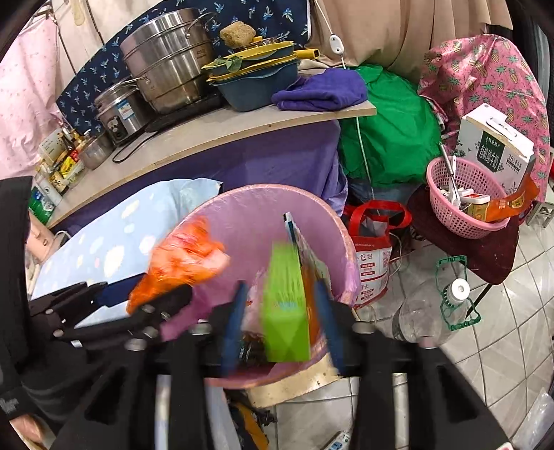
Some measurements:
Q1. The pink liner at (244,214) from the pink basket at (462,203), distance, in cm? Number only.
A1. 56.3

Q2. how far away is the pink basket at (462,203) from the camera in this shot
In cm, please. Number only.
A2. 44.1

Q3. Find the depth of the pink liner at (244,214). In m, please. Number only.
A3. 0.314

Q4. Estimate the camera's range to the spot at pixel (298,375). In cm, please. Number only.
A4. 34.3

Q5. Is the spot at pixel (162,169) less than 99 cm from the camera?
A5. Yep

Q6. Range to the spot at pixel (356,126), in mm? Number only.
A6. 517

